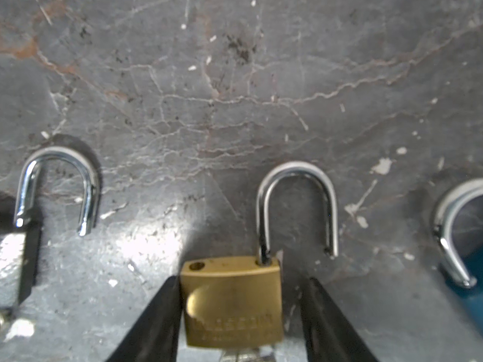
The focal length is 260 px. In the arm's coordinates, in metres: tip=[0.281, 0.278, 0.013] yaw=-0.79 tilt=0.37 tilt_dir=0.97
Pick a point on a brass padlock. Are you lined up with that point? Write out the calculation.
Brass padlock: at (231, 288)
Spot straight below the gripper: (239, 289)
Error right in the picture ~ -0.002 m
Error up in the picture ~ 0.005 m
Picture right, in the arm's axes = (cos(yaw), sin(yaw)) = (cos(-0.79), sin(-0.79)) = (0.704, -0.710)
Picture up, in the arm's axes = (-sin(yaw), cos(yaw)) = (0.710, 0.704)
Move = error right * picture right + error up * picture up = -0.002 * (0.704, -0.710) + 0.005 * (0.710, 0.704) = (0.002, 0.005) m
Goal = tip + move = (0.281, 0.278) + (0.002, 0.005) = (0.283, 0.283) m
Length of the move = sqrt(0.002**2 + 0.005**2) = 0.005 m
Lined up (within 0.02 m)? 0.005 < 0.02, so yes
